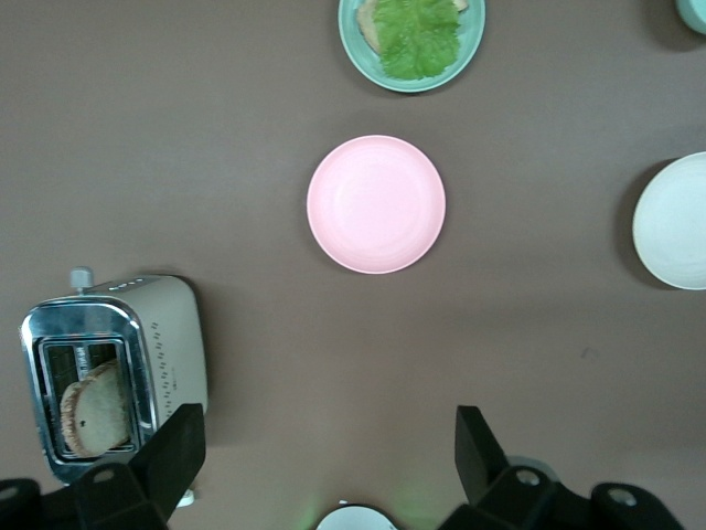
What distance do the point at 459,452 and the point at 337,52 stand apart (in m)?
0.599

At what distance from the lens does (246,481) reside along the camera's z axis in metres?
0.713

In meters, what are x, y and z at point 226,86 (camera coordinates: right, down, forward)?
(-0.190, -0.268, 0.622)

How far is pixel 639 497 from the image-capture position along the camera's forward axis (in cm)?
9.4

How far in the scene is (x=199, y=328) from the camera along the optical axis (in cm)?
66.3

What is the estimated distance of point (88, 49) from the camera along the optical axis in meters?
0.621

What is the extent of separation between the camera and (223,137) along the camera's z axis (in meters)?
0.633

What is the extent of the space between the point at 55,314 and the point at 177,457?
482mm

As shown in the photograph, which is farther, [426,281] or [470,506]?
[426,281]

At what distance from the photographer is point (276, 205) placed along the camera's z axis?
25.45 inches

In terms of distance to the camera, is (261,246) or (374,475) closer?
(261,246)

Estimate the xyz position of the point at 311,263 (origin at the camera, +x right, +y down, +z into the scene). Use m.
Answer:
(-0.069, -0.010, 0.657)

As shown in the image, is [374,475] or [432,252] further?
[374,475]

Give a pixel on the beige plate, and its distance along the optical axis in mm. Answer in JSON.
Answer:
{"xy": [673, 221], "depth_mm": 603}

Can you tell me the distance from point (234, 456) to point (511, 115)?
689 millimetres

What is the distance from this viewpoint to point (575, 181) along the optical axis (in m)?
0.624

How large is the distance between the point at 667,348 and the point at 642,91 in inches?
15.21

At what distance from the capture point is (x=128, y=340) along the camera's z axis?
1.661ft

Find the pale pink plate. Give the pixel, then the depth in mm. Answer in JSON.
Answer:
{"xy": [375, 203], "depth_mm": 636}
